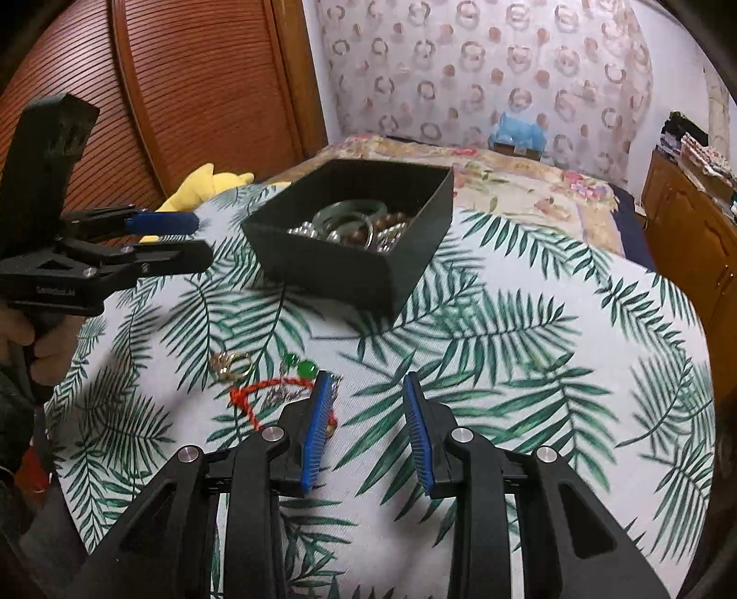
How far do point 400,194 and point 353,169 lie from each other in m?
0.05

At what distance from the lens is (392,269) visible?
0.16 meters

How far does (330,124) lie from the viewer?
1972mm

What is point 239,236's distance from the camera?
296mm

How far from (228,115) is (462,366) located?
3.891 feet

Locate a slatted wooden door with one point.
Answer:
(184, 92)

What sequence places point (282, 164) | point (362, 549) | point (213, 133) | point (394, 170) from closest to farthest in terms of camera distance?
point (362, 549) → point (394, 170) → point (213, 133) → point (282, 164)

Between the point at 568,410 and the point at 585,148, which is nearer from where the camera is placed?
the point at 568,410

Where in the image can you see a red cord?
(258, 392)

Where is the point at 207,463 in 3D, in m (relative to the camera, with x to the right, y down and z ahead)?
(-0.049, 0.047, 0.069)

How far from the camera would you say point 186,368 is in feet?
0.61

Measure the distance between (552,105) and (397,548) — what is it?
6.822 feet

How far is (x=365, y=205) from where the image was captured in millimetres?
275

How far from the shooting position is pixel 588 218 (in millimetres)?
717

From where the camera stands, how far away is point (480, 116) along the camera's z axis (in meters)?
1.45

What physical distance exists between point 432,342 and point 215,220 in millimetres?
335

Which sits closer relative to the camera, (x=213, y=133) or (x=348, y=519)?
(x=348, y=519)

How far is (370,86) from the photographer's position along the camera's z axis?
1603mm

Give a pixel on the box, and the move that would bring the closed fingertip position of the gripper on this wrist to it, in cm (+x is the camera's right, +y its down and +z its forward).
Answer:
(341, 272), offset (-1.7, -6.1, 4.7)

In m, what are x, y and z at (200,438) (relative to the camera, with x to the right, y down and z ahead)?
(-0.108, 0.083, 0.148)
